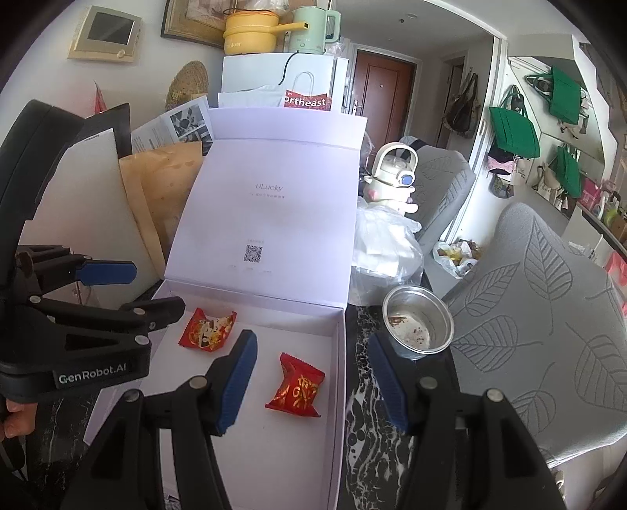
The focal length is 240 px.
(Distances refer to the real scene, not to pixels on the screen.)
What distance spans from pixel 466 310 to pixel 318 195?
33.4 cm

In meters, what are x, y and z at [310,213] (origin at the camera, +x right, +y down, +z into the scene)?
(-0.001, -0.069, 0.279)

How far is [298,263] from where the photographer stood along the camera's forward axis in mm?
265

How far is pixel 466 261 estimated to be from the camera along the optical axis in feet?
5.46

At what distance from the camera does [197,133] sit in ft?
1.66

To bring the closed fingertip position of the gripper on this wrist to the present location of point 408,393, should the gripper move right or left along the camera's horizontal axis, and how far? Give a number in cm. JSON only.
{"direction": "right", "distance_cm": 3.1}

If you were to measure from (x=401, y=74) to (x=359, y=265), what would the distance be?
392.8 centimetres

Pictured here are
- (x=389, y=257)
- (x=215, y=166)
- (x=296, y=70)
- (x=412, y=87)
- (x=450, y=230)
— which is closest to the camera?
(x=389, y=257)

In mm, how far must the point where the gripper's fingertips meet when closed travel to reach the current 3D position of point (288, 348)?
154

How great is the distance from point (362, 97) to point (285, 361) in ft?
12.88

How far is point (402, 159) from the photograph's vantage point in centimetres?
40.6

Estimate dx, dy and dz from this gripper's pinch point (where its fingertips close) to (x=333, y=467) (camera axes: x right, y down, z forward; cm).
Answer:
(1.6, 12.0, 1.7)

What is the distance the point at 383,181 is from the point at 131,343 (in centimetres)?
45.1

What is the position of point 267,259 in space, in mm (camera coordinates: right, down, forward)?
(-50, -14, 264)

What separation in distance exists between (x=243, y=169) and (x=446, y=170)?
500 millimetres

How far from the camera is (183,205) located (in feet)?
1.02

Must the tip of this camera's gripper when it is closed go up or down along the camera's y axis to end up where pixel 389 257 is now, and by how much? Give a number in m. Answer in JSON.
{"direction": "up", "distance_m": 0.053}

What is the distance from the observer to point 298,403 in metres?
0.20

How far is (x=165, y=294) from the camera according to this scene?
258mm

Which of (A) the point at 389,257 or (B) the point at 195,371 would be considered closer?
(B) the point at 195,371

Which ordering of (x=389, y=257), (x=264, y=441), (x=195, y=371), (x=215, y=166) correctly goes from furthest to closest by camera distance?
(x=215, y=166) > (x=389, y=257) > (x=195, y=371) > (x=264, y=441)

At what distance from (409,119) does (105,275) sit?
3966mm

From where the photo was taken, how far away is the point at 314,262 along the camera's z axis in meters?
0.27

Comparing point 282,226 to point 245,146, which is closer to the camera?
point 282,226

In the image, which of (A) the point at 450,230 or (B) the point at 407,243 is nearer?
(B) the point at 407,243

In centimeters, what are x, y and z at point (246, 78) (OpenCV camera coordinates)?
(-25.9, -76.4, 70.1)

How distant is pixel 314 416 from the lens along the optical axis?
19.9cm
